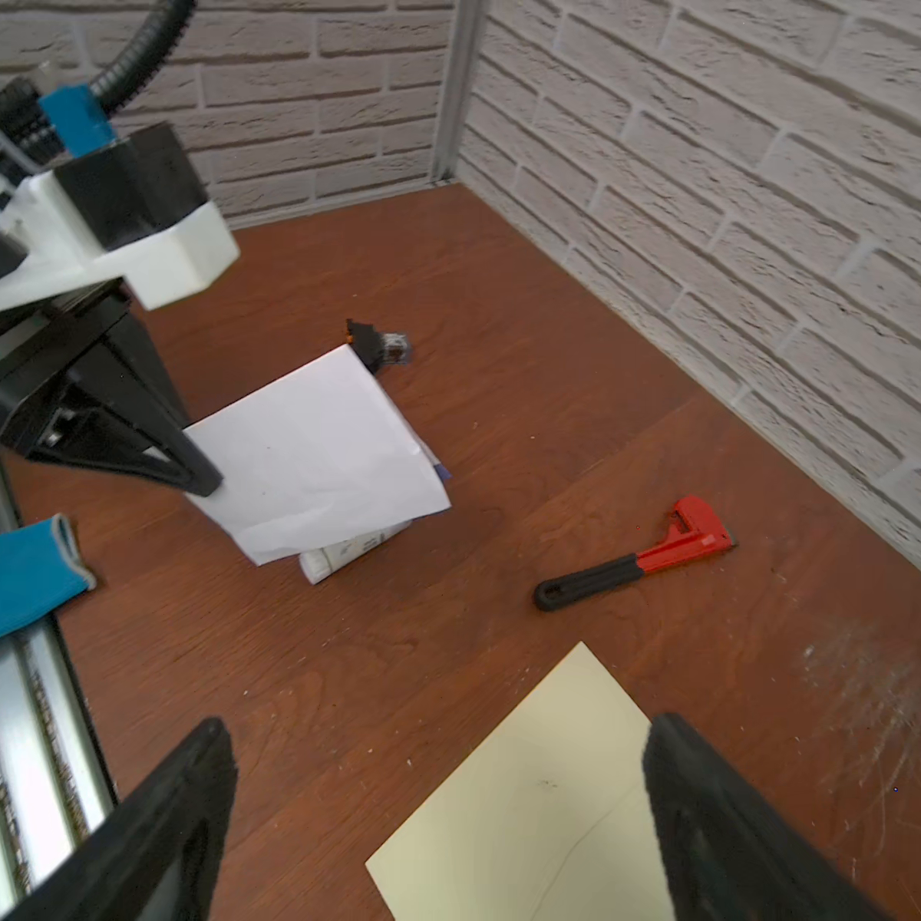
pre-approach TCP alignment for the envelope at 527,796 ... right 0.065 m; down 0.276 m
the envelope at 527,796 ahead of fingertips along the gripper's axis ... 0.157 m
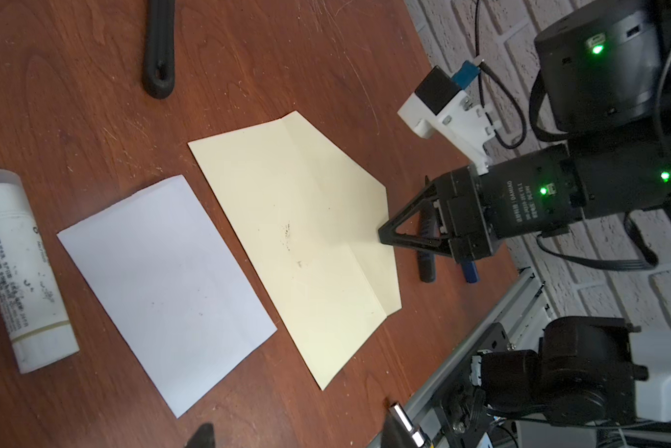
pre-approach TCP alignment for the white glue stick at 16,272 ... left 0.139 m; up 0.004 m
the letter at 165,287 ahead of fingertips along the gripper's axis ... 0.127 m
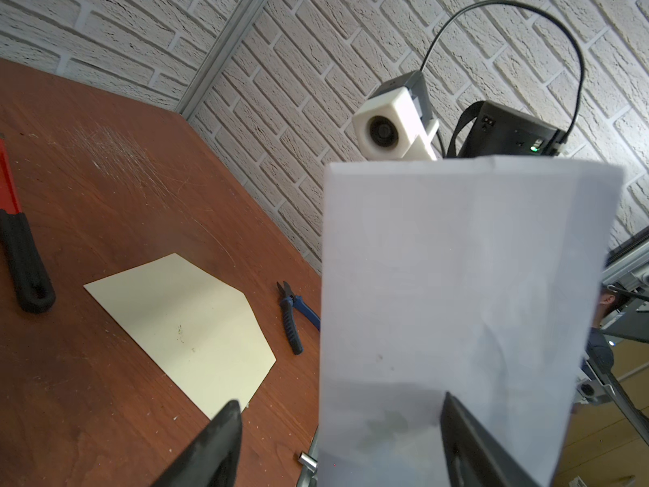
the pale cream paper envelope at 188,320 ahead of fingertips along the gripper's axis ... 0.231 m
